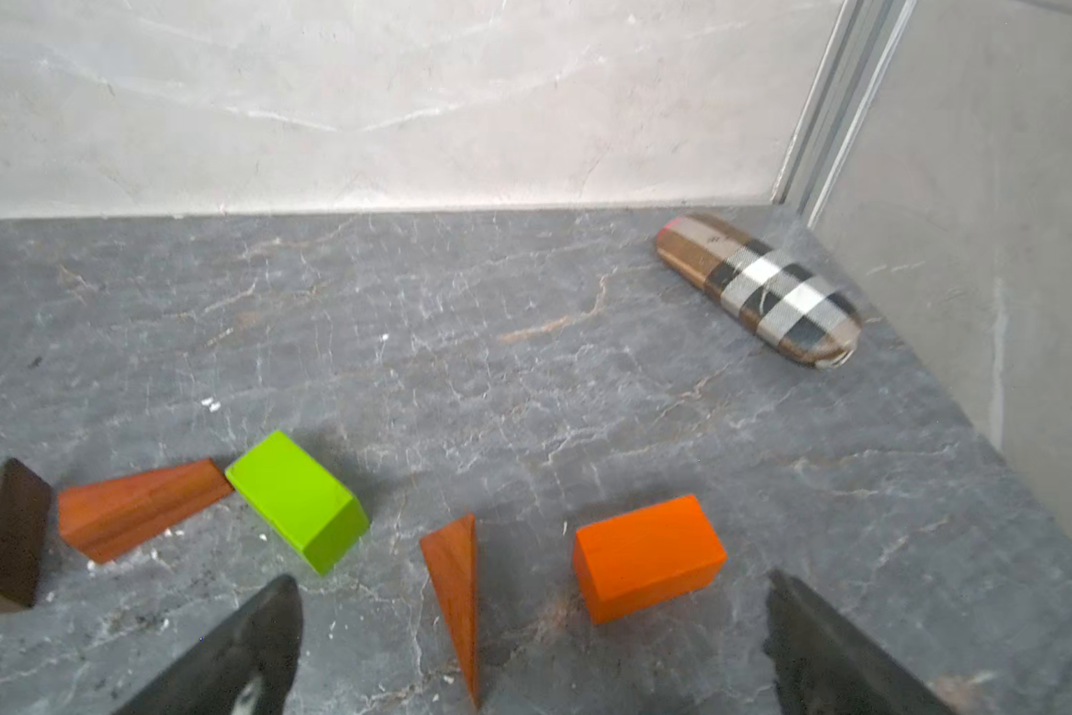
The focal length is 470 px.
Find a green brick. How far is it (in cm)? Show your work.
Pixel: (290, 489)
Edge pixels: (252, 448), (349, 548)
Apparent size = √((349 − 252)² + (548 − 448)²) = 139 px
Real size ≈ 6.6 cm
Distance from the camera = focal length × real size / apparent size = 470 × 6.6 / 139 = 22.3 cm
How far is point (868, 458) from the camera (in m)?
0.273
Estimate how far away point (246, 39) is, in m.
0.381
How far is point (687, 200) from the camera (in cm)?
49.1
